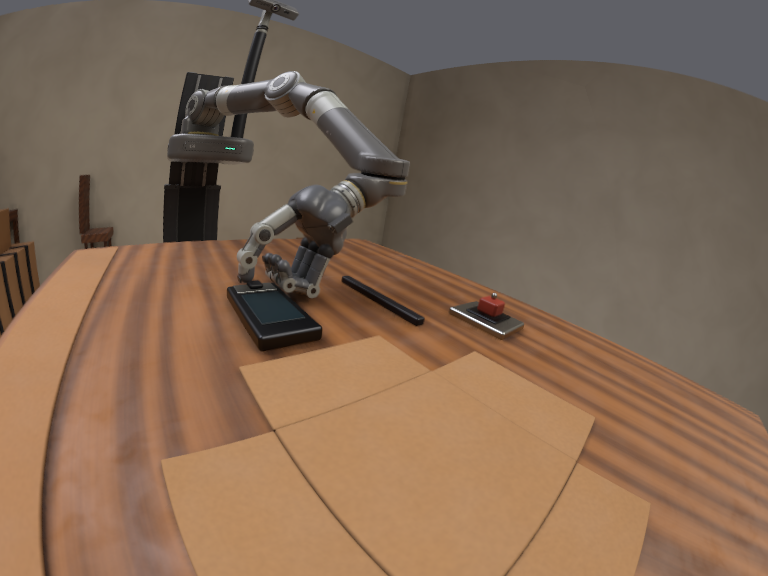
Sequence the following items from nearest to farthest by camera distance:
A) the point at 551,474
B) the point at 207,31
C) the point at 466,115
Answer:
the point at 551,474
the point at 207,31
the point at 466,115

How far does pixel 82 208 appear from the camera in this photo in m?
1.187

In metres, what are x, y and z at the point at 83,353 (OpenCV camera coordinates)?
(-0.318, 0.069, 0.193)

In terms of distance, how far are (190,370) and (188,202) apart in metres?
0.941

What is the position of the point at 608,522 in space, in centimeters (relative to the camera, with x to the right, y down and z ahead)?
(16.5, 17.2, 12.4)

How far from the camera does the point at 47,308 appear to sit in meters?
0.218

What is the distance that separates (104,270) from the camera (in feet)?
1.236

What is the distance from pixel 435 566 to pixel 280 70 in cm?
283.3

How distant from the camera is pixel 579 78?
4.961 feet

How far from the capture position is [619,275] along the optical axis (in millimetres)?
1580

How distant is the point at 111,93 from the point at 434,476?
2669 millimetres

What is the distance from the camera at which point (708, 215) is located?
1.022 metres

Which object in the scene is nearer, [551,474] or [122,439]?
[122,439]

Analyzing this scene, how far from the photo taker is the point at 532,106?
1866 millimetres

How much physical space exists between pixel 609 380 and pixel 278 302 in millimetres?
486

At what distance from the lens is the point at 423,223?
9.442 ft

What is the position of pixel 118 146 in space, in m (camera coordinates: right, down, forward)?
(-1.907, -1.016, 1.350)

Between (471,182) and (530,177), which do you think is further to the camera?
(471,182)

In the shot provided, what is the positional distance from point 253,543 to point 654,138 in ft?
8.100

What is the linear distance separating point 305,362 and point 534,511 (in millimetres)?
244

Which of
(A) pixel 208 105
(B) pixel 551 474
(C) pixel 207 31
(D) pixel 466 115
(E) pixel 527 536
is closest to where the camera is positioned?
(E) pixel 527 536

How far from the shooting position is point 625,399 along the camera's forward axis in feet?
0.947

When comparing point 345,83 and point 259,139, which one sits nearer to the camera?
point 259,139
